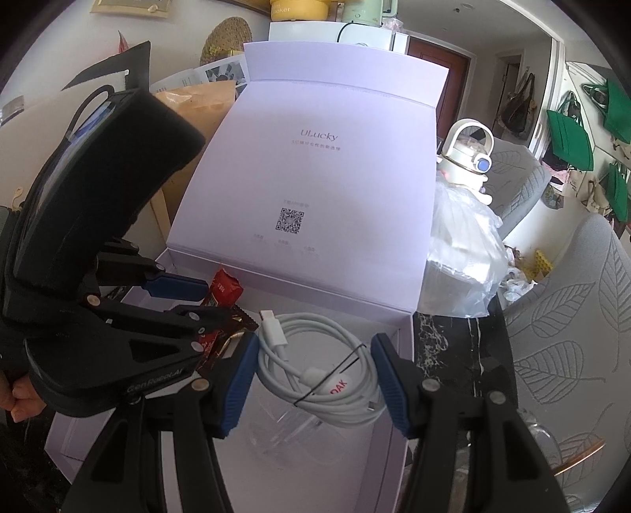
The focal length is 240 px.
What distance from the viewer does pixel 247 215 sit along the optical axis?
192 millimetres

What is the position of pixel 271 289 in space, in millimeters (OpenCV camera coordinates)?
(-34, 13, 194)

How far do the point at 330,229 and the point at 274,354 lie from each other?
0.108m

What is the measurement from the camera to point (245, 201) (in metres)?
0.194

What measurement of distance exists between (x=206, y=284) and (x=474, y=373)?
27.2 centimetres

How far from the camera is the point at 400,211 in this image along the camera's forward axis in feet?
0.597

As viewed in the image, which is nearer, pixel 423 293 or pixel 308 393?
pixel 308 393

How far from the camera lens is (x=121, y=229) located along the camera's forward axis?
4.9 cm

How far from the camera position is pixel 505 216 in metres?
0.341

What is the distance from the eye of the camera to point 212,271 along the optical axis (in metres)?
0.200

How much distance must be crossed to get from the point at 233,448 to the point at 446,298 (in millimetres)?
222

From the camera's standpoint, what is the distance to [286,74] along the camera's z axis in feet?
0.690

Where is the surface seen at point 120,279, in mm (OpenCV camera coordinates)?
(-120, 4, 115)

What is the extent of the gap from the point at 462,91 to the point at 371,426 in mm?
4077

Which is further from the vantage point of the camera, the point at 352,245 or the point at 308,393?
the point at 352,245

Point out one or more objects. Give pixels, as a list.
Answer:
- clear plastic bag [461,252]
- coiled white USB cable [319,367]

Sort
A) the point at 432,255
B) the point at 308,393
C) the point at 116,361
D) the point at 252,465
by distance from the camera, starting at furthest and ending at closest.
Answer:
1. the point at 432,255
2. the point at 252,465
3. the point at 308,393
4. the point at 116,361

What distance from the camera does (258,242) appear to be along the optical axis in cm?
18.8
